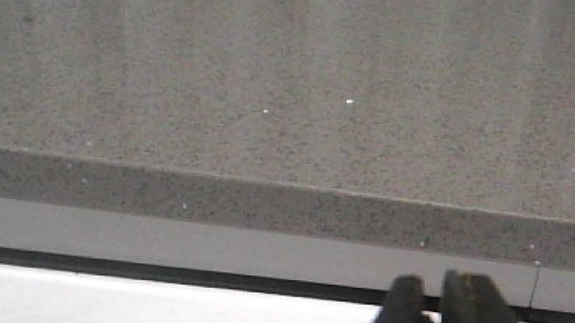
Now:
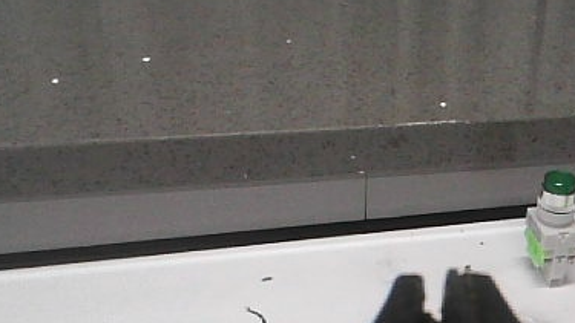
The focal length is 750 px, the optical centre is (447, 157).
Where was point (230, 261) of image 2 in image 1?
out of view
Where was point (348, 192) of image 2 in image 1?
[519, 278]
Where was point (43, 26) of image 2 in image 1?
[262, 49]
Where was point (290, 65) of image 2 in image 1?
[483, 130]
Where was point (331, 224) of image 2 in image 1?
hidden
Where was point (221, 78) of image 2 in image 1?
[415, 135]
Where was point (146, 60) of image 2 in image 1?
[348, 102]
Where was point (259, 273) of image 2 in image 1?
out of view
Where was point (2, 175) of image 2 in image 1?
[204, 200]
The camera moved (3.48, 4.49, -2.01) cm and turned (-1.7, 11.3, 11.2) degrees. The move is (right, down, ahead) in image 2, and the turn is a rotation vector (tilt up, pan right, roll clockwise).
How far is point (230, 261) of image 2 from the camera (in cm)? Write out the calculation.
Match in image 1: out of view, so can't triangulate
Depth by eye ~ 55.4 cm
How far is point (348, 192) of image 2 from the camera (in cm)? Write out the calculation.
Match in image 1: (519, 278)
Lens distortion: small
Corrected for the turn = (519, 278) rotated by (1.7, -11.3, -11.2) degrees = (391, 253)
Parallax in y = 253 - 192 = 61 px
Pixels from centre = 253 - 157 = 96 px
Depth = (focal length * move down - pixels from centre * move ahead) / parallax = (750 * 4.49 - 96 * (-2.01)) / 61 = (3367.5 - (-192.96)) / 61 = 3560.46 / 61 = 58.4 cm
